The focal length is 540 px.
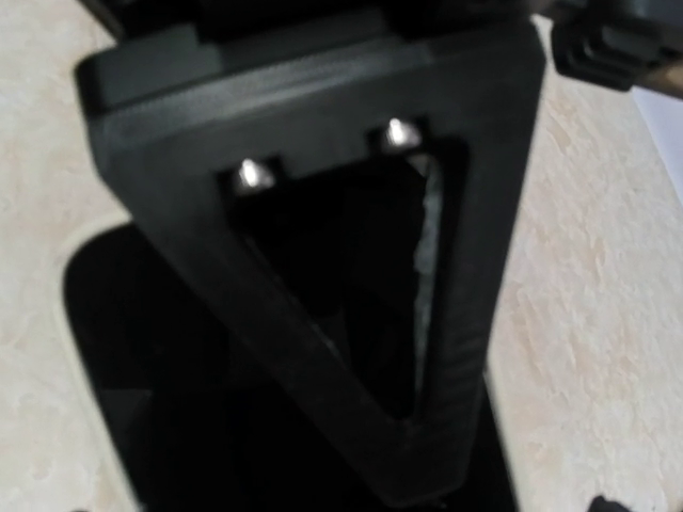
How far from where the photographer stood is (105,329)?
0.09 m

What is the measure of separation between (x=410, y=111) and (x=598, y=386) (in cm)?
37.2

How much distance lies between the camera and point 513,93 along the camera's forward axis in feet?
0.24

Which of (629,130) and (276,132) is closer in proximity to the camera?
(276,132)

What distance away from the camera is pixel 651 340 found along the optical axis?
42.6 centimetres

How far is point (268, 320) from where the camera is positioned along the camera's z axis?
80 millimetres

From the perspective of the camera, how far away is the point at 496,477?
0.329 feet

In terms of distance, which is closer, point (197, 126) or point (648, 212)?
point (197, 126)

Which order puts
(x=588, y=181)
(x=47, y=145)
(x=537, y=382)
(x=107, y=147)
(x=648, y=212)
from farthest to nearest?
(x=648, y=212), (x=588, y=181), (x=537, y=382), (x=47, y=145), (x=107, y=147)

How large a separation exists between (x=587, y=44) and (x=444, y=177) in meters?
0.05

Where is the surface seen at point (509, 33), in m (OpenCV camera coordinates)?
(0.024, -0.031, 0.069)

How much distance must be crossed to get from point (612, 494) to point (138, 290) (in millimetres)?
378

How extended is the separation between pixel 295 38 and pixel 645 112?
655 mm

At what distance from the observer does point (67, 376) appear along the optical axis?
0.22m

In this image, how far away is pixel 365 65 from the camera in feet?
0.23

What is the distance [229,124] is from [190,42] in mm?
12

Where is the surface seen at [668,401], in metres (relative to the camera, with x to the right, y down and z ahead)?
(0.282, 0.123, 0.410)

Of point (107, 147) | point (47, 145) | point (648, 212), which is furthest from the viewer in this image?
point (648, 212)

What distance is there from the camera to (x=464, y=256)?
0.08m

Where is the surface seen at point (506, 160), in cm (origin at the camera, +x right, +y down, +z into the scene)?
(2.5, -1.4, 7.6)

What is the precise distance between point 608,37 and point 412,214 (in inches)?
2.02

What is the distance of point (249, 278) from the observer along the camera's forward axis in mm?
77

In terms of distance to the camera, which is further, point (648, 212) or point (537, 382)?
point (648, 212)
